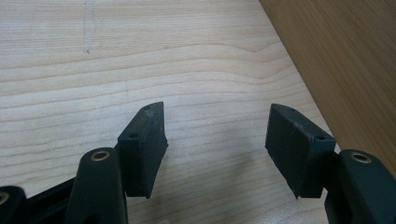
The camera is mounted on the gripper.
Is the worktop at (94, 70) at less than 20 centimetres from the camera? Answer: Yep.
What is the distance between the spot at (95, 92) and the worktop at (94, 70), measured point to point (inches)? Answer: 0.7 inches.
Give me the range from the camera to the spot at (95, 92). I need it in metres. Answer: 0.127 metres.
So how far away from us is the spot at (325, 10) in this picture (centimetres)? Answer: 11.5 centimetres.
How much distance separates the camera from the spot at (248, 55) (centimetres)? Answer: 15.0 centimetres.
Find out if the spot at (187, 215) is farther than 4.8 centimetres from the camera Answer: Yep.
